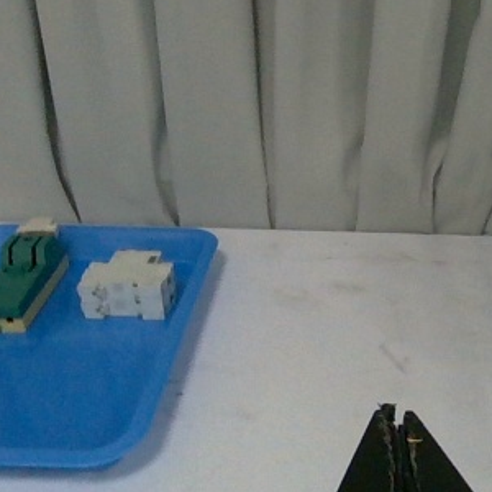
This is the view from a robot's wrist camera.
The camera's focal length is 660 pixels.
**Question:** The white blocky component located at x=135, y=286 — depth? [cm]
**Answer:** 58.1

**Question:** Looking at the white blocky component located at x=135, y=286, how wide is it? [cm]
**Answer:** 8.4

